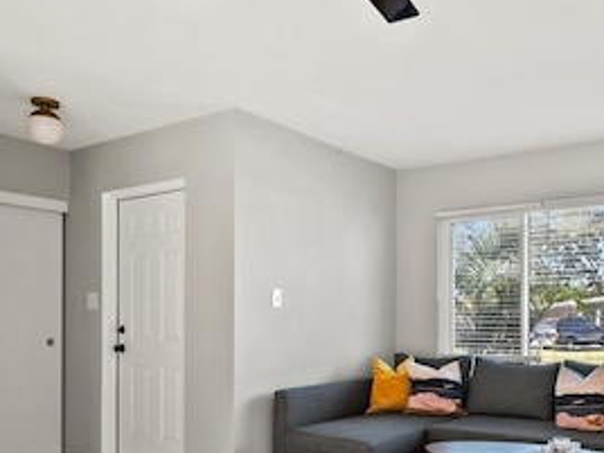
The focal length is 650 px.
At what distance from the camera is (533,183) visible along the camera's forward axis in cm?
502

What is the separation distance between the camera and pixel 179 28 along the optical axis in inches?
132

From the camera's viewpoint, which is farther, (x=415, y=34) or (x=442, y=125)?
(x=442, y=125)

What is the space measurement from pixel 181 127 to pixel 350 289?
1.71 meters

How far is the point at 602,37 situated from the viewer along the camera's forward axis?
3.09 metres

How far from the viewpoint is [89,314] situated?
5.29 metres

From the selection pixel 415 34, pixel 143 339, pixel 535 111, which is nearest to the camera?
pixel 415 34

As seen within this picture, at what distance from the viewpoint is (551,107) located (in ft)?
13.3

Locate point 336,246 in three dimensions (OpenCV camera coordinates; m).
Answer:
(0.30, 0.18, 5.15)

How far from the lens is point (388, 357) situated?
18.3 feet

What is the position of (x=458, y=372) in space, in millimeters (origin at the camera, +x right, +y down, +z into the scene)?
(1193, 1110, 4707)

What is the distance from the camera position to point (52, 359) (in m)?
5.34

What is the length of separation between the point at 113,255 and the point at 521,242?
123 inches

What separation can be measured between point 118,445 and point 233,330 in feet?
5.21

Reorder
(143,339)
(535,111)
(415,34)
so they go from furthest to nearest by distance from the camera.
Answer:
(143,339) > (535,111) > (415,34)

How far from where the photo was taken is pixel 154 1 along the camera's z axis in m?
3.11

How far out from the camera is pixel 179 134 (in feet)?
15.7

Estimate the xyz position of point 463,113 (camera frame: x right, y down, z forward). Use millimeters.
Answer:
(1078, -726, 4302)

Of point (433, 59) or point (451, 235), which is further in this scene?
point (451, 235)

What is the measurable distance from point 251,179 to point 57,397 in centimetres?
242

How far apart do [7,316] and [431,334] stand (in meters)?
3.23

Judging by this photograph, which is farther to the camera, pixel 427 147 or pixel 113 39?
pixel 427 147

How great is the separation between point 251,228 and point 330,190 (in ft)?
3.16
